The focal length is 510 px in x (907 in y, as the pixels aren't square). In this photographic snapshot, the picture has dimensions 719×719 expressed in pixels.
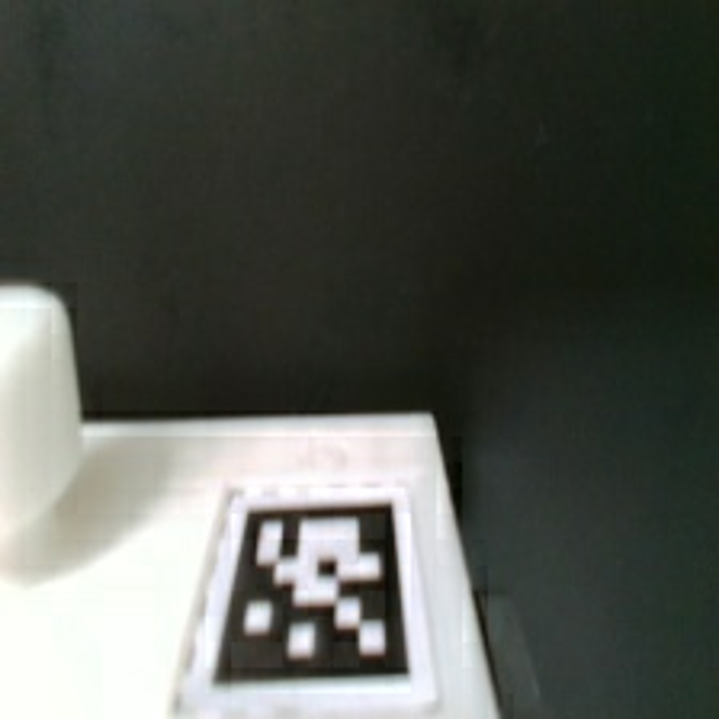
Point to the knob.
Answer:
(27, 412)

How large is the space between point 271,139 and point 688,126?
2.79 inches

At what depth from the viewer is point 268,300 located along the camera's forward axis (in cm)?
9.0

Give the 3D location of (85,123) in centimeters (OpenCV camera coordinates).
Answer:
(-4.7, -2.2, 8.5)

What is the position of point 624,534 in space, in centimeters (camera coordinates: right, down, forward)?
(5.0, 2.0, 9.9)

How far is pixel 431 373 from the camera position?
0.304 feet

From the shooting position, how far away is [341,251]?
89 millimetres

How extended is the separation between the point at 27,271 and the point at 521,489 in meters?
0.09

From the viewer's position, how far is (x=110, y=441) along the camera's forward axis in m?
0.09

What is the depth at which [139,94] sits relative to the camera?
8.4cm

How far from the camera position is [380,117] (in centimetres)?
8.5

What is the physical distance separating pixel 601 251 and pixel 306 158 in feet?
0.17

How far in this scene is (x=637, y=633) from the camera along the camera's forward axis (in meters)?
0.10

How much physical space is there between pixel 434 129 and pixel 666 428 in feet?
0.18

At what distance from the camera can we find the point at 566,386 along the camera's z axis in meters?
0.09
